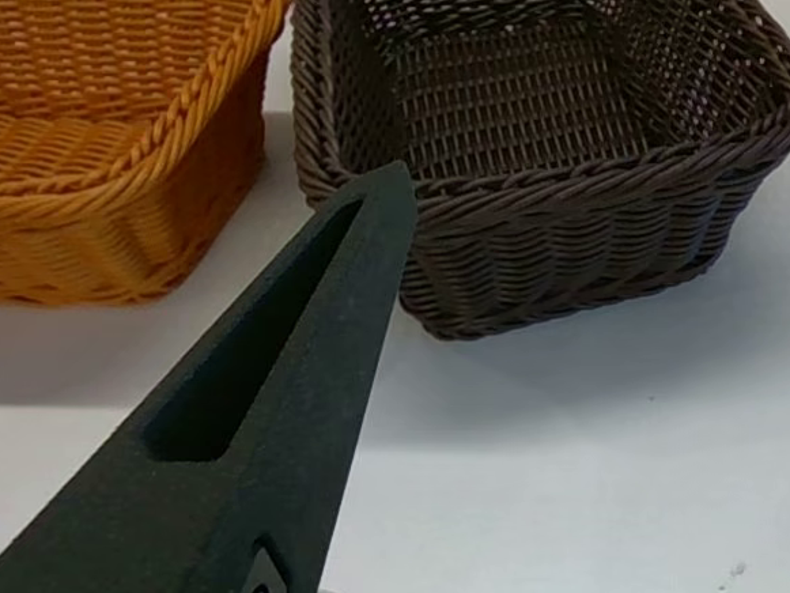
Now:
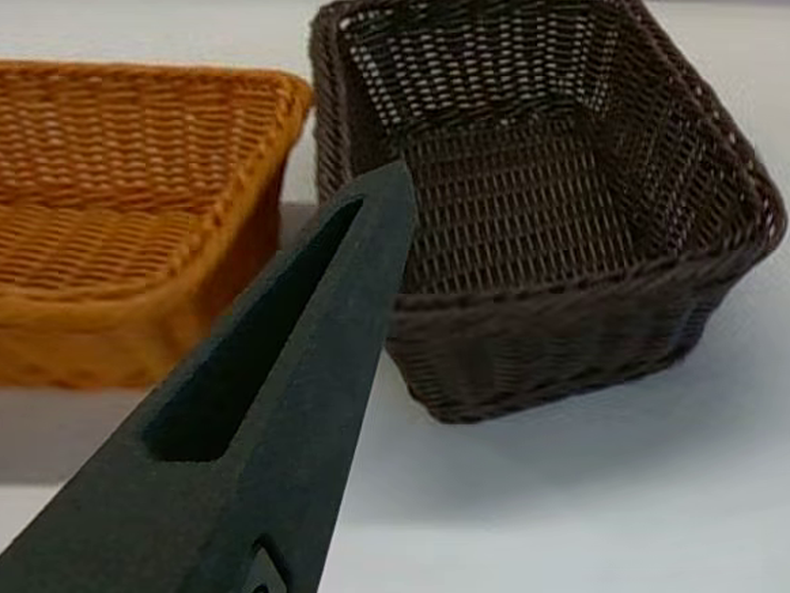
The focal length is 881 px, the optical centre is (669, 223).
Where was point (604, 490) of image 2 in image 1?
[617, 408]
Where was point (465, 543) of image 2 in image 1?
[462, 465]
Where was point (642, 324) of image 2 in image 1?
[659, 226]
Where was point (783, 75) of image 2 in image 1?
out of view
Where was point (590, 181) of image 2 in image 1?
[602, 87]
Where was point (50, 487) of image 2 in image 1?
[7, 405]
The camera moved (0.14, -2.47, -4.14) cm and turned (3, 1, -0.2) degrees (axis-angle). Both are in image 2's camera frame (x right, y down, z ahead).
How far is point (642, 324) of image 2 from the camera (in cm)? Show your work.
Match in image 1: (659, 226)
Lens distortion: small
With the camera's turn undone = (659, 226) rotated by (-3, -1, 0.2) degrees = (643, 272)
Disparity in y = 272 − 324 = -52 px
Pixels from centre = 272 − 223 = 49 px
Depth = (focal length × move down − pixels from centre × move ahead) / disparity = (881 × (-2.47) − 49 × (-4.14)) / (-52) = (-2176.07 − (-202.86)) / (-52) = -1973.21 / (-52) = 37.9 cm
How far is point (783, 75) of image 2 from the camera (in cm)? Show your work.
Match in image 1: out of view, so can't triangulate
Estimated depth ≈ 65.3 cm
